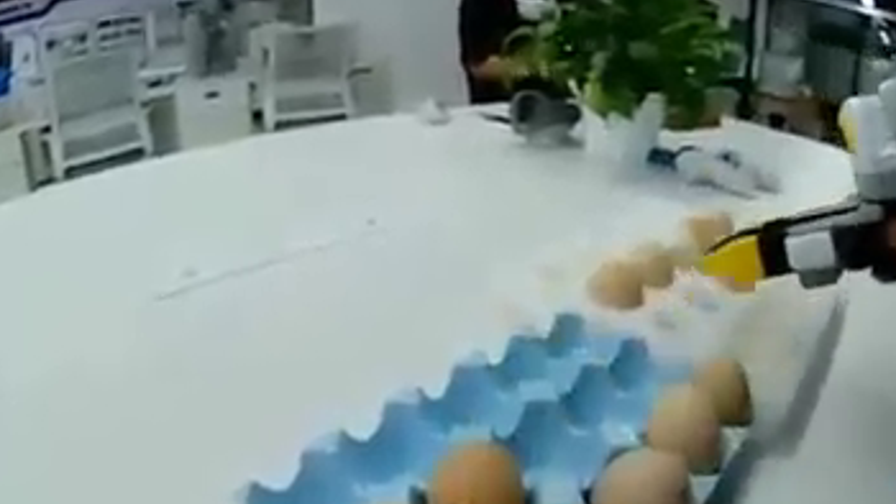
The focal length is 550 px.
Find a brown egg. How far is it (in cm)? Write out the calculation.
Position in the image: (477, 495)
Endpoints: (428, 495), (523, 495)
Apparent span = 523 − 428 = 95 px
True span ≈ 3.7 cm
Depth = focal length × true span ÷ apparent span = 550 × 3.7 ÷ 95 = 21.4 cm
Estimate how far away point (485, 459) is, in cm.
20.5
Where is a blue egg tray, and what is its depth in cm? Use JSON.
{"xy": [569, 392], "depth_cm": 28.0}
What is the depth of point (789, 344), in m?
0.366
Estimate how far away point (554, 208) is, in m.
0.631
